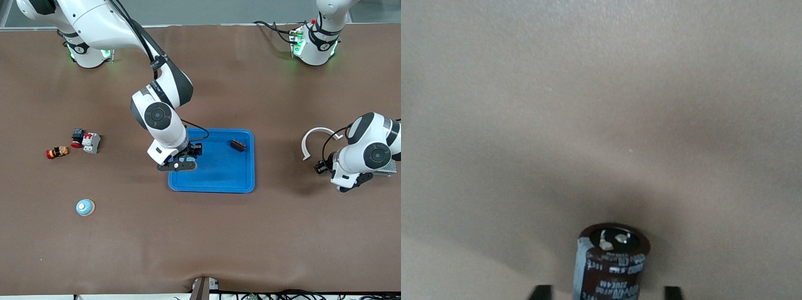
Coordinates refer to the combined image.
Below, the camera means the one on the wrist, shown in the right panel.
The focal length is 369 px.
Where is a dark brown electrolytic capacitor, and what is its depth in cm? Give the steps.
Location: (609, 284)
Edge pixels: (573, 281), (639, 289)
Apparent size = sqrt((639 - 573)^2 + (289 - 281)^2) = 66 px
True size ≈ 2.8 cm
Distance from the camera = focal length * true size / apparent size = 369 * 2.8 / 66 = 15.7 cm
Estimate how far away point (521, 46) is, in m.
0.147
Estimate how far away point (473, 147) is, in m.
0.166
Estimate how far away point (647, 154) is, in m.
0.154
